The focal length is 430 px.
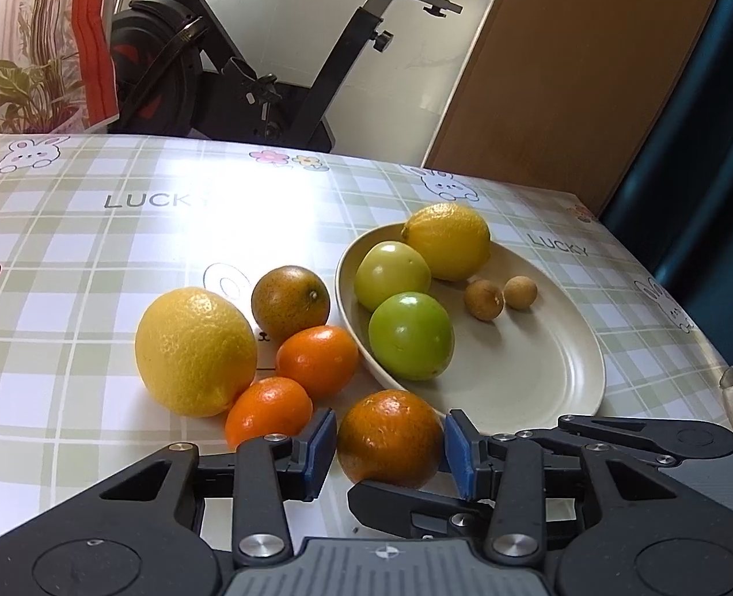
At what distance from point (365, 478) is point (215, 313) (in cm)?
9.1

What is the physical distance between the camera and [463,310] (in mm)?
297

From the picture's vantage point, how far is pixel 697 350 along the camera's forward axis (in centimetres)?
37.3

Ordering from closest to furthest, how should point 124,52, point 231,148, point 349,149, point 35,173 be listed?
point 35,173, point 231,148, point 124,52, point 349,149

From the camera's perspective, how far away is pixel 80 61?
0.76 metres

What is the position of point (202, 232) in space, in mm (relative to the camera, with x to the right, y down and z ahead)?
(-116, -47, 288)

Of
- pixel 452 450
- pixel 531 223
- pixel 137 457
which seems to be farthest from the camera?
pixel 531 223

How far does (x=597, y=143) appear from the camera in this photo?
0.58m

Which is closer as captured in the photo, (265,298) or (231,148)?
(265,298)

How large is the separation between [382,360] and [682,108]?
628 mm

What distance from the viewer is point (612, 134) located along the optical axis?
56.3 cm

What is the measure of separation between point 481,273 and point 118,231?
0.28 meters

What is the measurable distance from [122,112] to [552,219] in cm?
110.9

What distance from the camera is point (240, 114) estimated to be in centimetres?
100.5

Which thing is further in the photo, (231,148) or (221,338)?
(231,148)

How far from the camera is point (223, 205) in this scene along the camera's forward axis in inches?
12.62

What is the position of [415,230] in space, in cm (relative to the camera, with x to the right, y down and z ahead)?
(3.3, -4.6, 29.2)

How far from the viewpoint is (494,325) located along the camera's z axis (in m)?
0.29

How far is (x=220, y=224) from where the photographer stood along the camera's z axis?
0.991 feet

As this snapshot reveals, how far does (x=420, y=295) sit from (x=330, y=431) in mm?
115

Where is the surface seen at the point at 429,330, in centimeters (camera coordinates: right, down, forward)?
(3.1, 1.6, 21.5)

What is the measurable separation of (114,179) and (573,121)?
61.6cm

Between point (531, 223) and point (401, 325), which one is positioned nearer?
point (401, 325)
